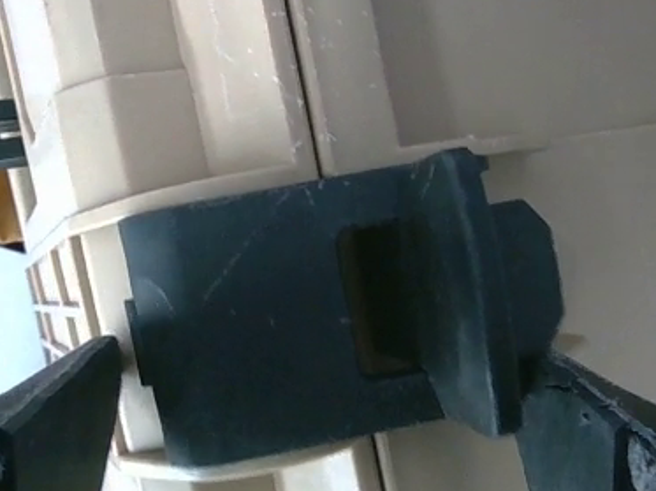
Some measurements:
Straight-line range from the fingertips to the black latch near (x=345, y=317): 2.1 cm.
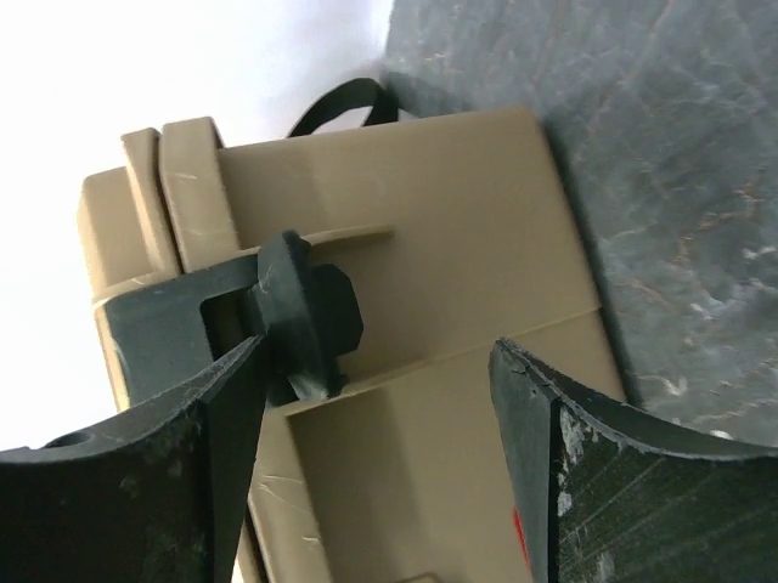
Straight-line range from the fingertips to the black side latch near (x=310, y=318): 2.4 cm.
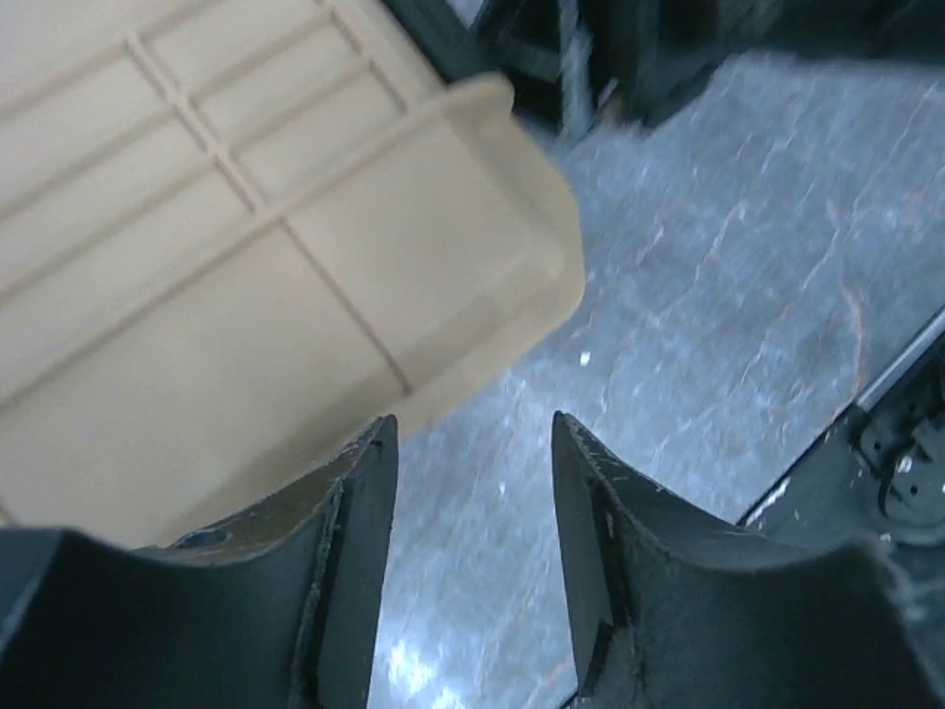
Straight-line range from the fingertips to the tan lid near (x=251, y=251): 7.0 cm.
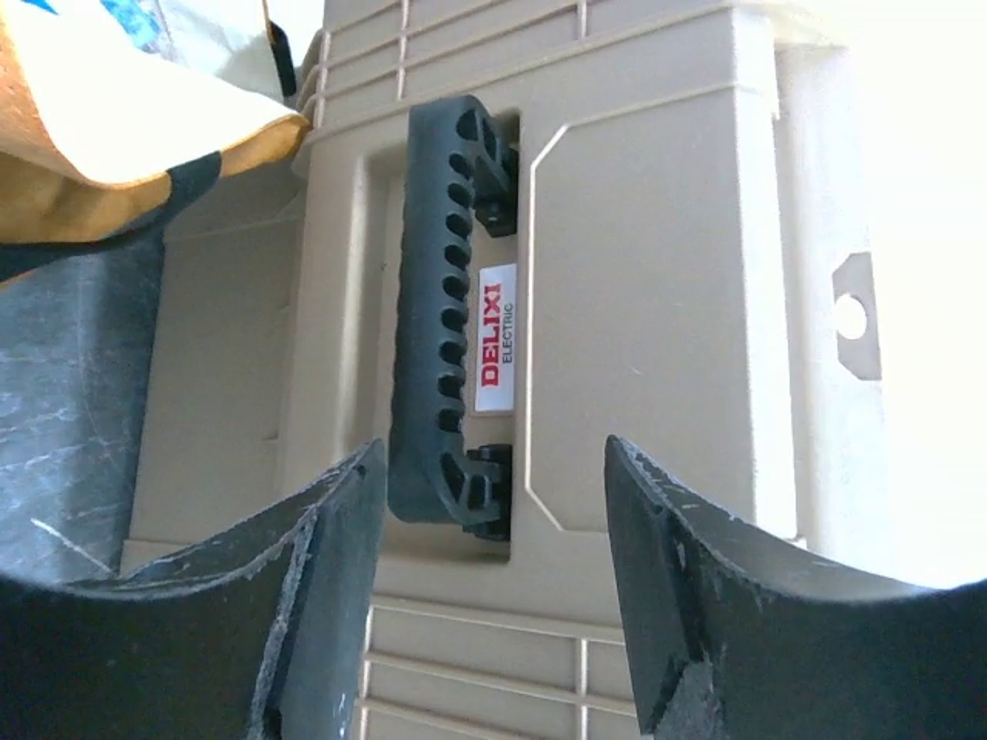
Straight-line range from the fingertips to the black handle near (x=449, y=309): 5.2 cm.
